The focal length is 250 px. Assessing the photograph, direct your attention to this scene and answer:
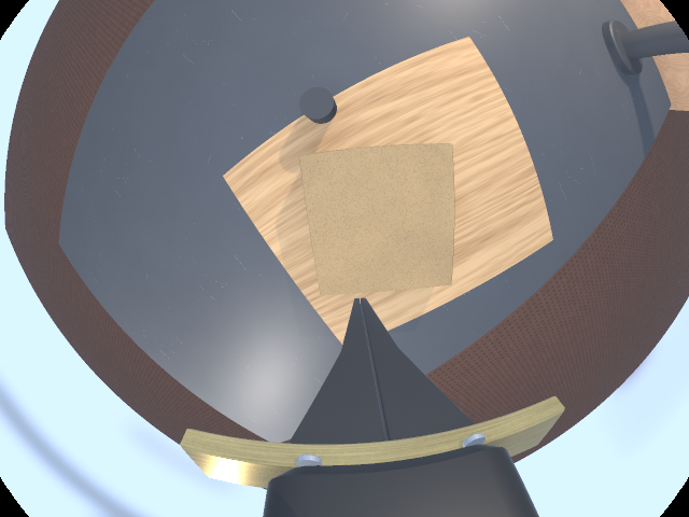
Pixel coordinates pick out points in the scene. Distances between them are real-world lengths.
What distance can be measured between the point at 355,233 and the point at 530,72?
0.26 meters

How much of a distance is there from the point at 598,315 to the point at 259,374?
8.140 feet

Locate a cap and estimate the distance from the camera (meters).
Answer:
[318, 105], 0.179 meters

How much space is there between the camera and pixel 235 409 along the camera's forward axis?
38.4 centimetres

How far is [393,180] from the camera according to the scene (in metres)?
0.19

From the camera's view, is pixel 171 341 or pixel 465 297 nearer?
pixel 465 297

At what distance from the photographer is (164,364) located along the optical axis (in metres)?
0.36

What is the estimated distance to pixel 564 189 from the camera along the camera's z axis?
0.21m

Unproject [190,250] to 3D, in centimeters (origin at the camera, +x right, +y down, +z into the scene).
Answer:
(-18.5, -1.0, 26.6)

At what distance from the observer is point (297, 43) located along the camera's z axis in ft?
0.58

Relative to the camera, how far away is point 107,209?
0.25m

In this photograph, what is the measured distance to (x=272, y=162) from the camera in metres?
0.23

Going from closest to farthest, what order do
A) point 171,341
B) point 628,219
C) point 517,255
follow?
point 517,255 → point 171,341 → point 628,219

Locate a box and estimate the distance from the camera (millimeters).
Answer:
(380, 217), 203 millimeters

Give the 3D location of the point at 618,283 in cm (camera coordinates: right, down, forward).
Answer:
(228.1, 21.1, 121.4)

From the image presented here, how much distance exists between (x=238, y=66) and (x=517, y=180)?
0.31 meters

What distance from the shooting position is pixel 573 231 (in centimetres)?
22.5

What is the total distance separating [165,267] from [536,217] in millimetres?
458

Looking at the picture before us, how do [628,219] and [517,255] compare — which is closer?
[517,255]
